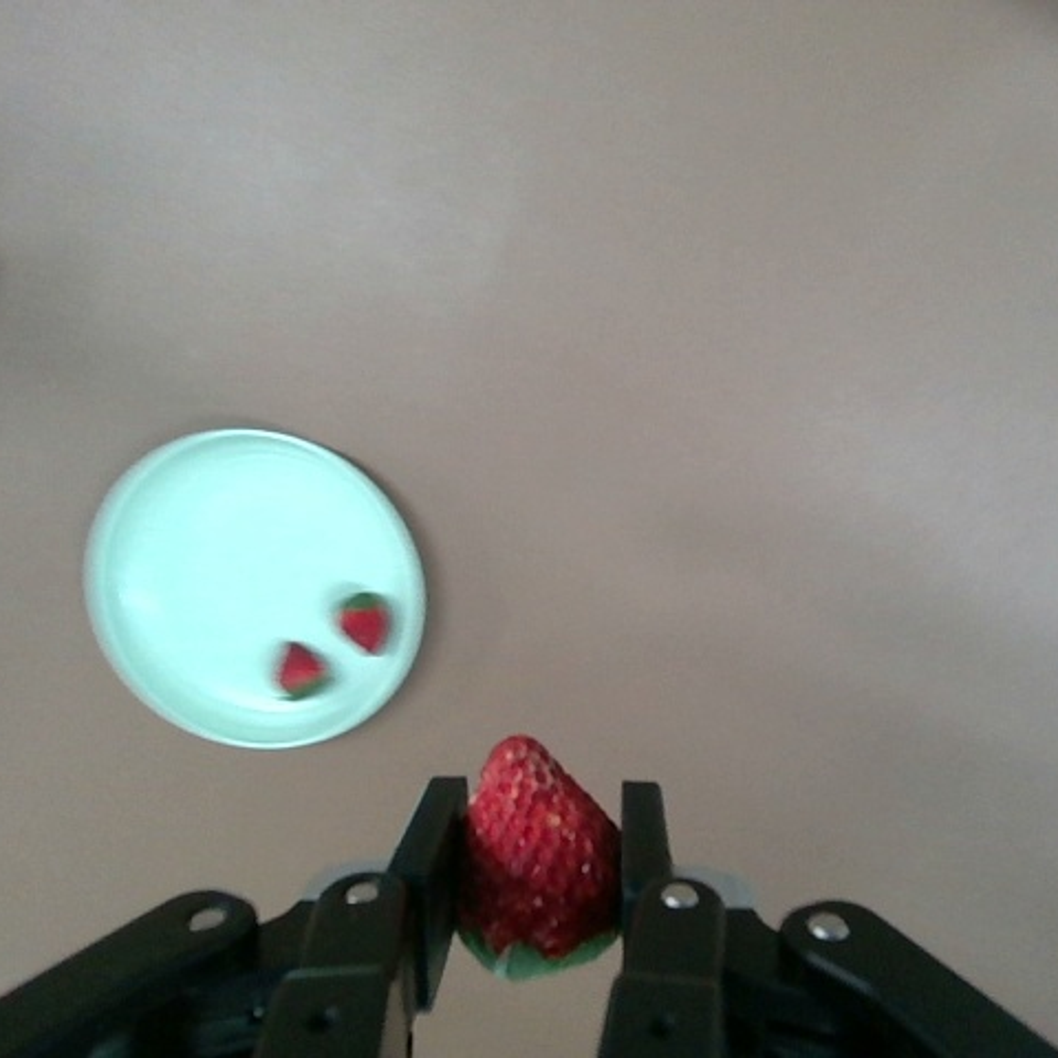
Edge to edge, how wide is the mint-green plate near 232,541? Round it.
8 inches or so.
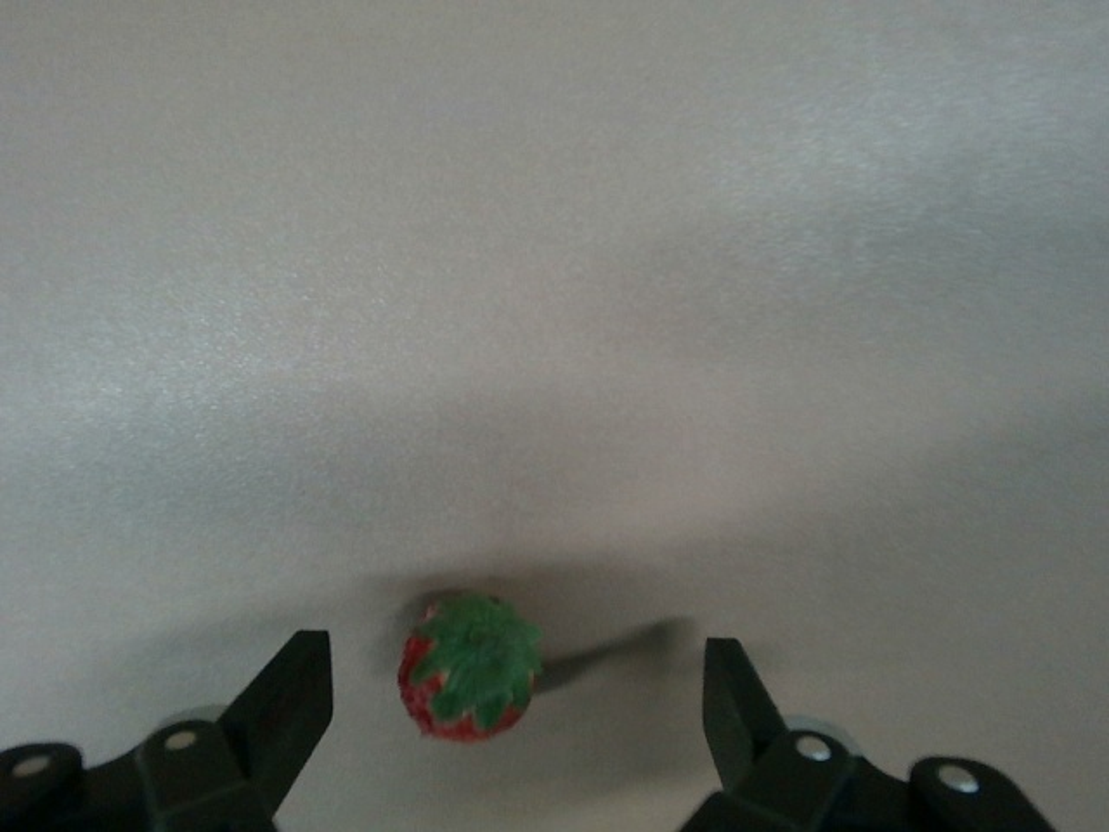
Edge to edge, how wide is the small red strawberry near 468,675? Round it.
1 inch or so.
